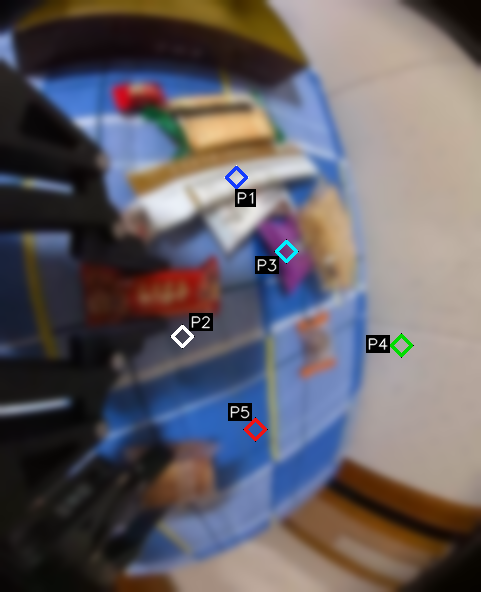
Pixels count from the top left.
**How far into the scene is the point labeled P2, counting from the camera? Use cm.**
About 14.5 cm.

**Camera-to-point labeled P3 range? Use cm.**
About 15.4 cm.

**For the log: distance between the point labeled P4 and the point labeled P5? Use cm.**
About 26.3 cm.

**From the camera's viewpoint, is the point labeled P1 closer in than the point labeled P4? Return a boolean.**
True

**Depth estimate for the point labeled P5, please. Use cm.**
About 18.9 cm.

